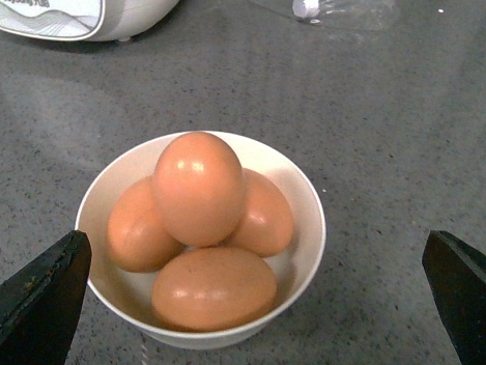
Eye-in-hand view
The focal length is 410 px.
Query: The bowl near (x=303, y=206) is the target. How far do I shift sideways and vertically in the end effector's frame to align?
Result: Right by 3.6 centimetres / down by 6.0 centimetres.
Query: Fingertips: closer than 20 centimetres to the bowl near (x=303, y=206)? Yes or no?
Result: Yes.
